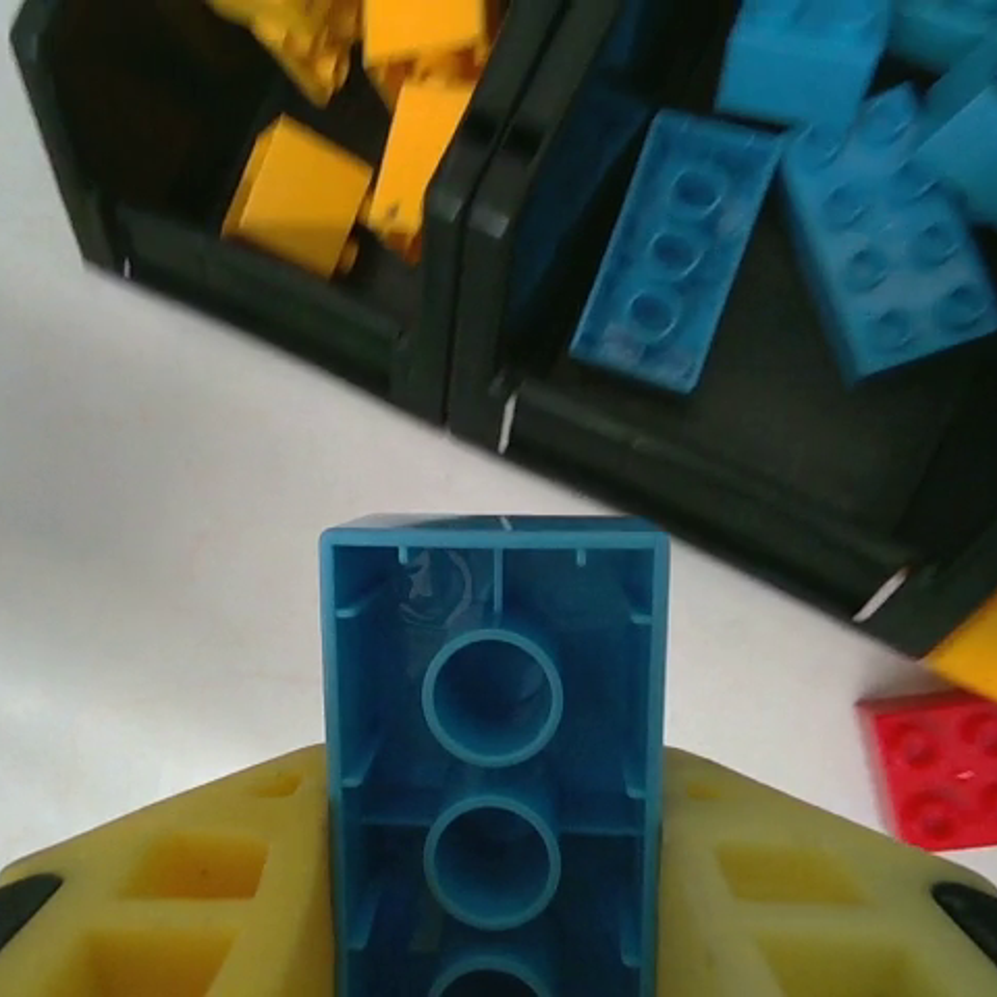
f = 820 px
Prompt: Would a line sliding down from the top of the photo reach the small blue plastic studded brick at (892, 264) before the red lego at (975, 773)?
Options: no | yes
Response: yes

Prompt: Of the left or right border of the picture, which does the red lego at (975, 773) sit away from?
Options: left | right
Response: left

